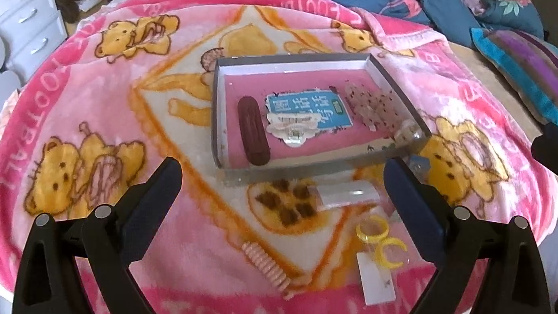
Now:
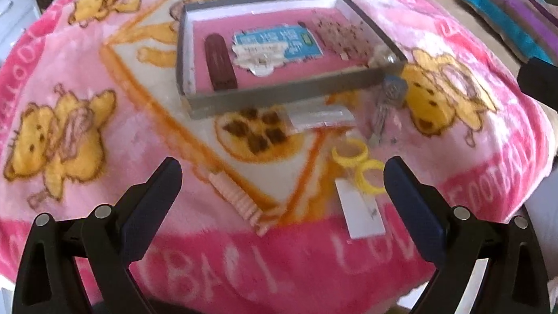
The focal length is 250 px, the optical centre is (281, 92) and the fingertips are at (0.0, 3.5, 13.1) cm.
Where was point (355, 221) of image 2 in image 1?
[371, 291]
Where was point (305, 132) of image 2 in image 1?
[333, 209]
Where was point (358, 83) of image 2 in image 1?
[383, 158]
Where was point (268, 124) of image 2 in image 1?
[298, 198]
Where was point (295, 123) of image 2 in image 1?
[325, 200]
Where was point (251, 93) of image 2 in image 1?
[284, 167]
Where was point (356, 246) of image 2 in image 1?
[369, 310]
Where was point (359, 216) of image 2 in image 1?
[375, 286]
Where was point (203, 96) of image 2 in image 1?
[239, 169]
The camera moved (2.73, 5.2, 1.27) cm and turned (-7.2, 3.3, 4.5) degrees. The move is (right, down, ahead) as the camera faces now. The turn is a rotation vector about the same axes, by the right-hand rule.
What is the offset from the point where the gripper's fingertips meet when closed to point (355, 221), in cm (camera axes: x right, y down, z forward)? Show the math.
Same point in image 1: (371, 291)
Lens distortion: too large to triangulate
Estimated depth ≈ 19.3 cm
Right of the camera ≈ 6.5 cm
Down from the camera ≈ 11.4 cm
Offset = (right, down, depth) − fingertips = (6.5, 11.4, 19.3) − (0.0, 3.5, 13.1) = (6.5, 7.9, 6.2) cm
Between the fingers? no
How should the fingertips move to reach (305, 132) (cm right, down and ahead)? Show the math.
Same point in image 1: (333, 209)
Lens distortion: too large to triangulate
Estimated depth ≈ 26.9 cm
Right of the camera = (x − centre x) × depth ÷ focal length = (305 − 281) × 26.9 ÷ 250 = 2.6 cm
Down from the camera = (y − centre y) × depth ÷ focal length = (132 − 92) × 26.9 ÷ 250 = 4.3 cm
Offset = (right, down, depth) − fingertips = (2.6, 4.3, 26.9) − (0.0, 3.5, 13.1) = (2.6, 0.8, 13.8) cm
Between the fingers? no
